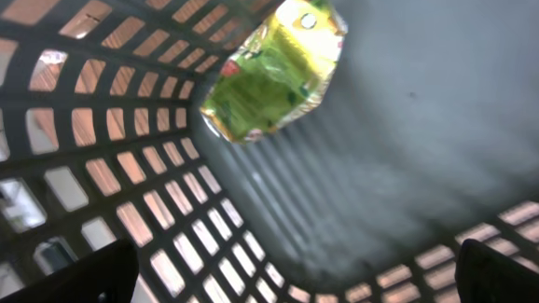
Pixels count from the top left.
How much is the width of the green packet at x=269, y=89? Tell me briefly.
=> roughly 0.076 meters
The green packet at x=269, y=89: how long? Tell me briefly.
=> around 0.120 meters
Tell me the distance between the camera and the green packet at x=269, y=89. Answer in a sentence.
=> The green packet at x=269, y=89 sits about 0.235 meters away.
